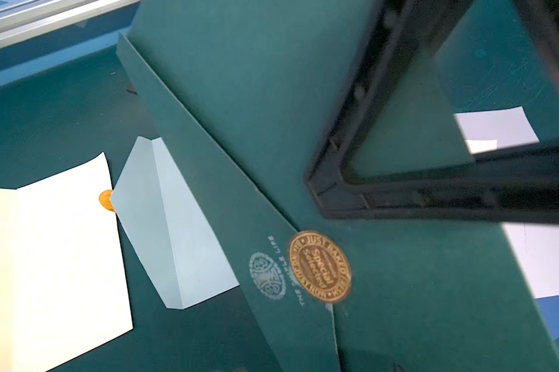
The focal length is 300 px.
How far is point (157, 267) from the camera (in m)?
0.29
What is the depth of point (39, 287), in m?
0.30
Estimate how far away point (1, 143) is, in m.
0.39
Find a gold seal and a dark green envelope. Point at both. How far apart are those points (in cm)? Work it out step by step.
Gold seal: pixel (319, 266), depth ≈ 11.1 cm
Dark green envelope: pixel (257, 53), depth ≈ 10.0 cm
Difference across the image ≈ 7.2 cm
Depth difference = 11.1 − 10.0 = 1.1 cm
Distance = √(difference across the image² + depth difference²) = √(7.2² + 1.1²) = 7.3 cm
